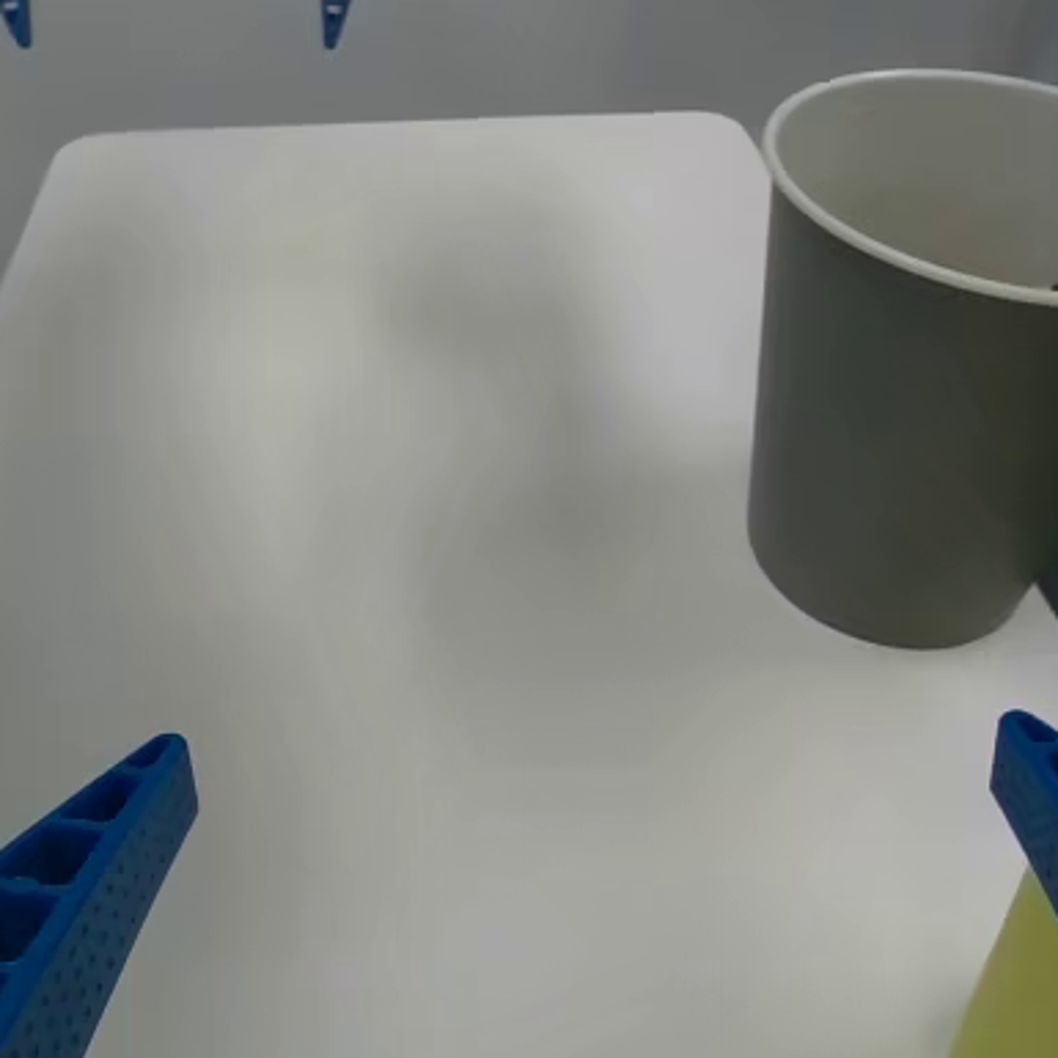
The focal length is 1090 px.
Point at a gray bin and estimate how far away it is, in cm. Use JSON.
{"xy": [902, 435], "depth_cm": 45.1}
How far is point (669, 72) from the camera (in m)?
1.907
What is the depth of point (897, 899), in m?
0.448
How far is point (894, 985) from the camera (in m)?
0.421
